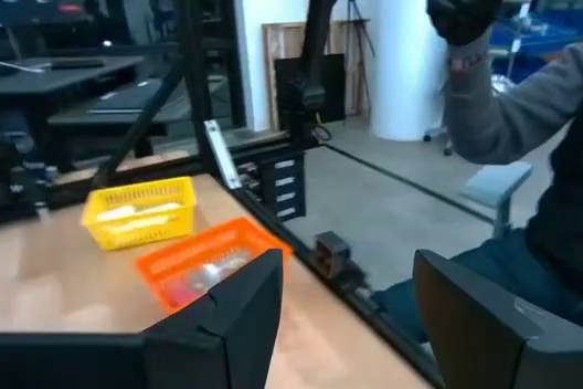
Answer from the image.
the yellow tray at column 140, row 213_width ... 16.0 cm.
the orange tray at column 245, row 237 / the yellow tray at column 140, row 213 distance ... 16.4 cm.
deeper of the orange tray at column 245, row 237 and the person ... The person.
